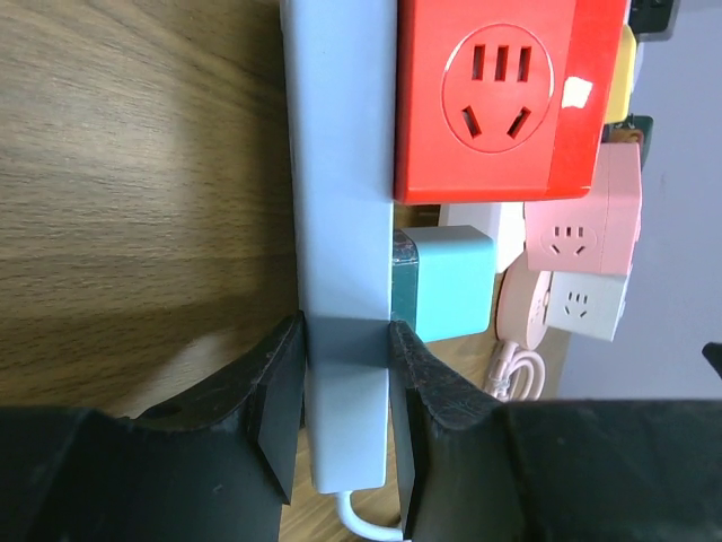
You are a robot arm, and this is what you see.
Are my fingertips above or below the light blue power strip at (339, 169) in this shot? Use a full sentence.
The fingertips appear below the light blue power strip at (339, 169) in the shot.

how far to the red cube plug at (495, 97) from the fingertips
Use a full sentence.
Right now, the red cube plug at (495, 97) is 8.3 cm from the gripper tips.

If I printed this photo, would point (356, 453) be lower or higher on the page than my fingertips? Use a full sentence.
Point (356, 453) is lower in the photo.

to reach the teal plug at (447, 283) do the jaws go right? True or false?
True

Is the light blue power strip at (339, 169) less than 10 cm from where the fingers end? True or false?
True

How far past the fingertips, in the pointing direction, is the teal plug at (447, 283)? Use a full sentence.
Along the gripper's pointing direction, the teal plug at (447, 283) lies ahead of the fingertips by 1.6 cm.

